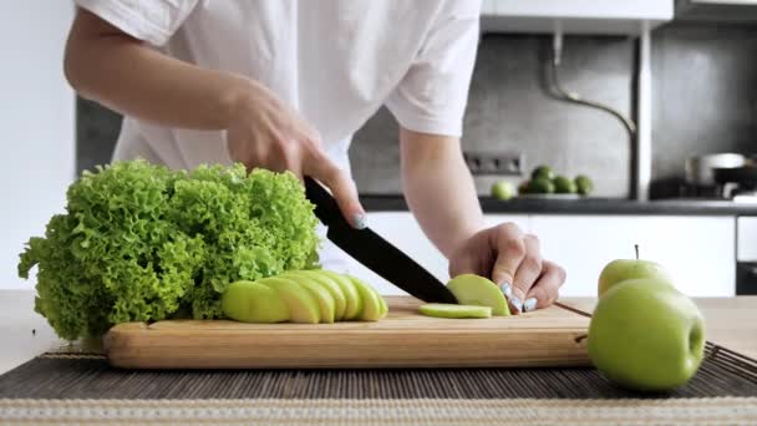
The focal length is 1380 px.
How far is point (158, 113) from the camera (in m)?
1.297
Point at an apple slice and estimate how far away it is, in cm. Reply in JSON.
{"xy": [455, 310], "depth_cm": 112.5}
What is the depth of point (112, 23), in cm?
128.8
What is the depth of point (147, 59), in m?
1.288
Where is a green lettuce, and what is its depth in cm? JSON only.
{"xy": [163, 243], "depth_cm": 107.0}
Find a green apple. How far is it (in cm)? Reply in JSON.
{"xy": [646, 335], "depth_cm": 94.5}
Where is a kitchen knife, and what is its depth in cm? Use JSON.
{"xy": [375, 250], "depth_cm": 125.0}
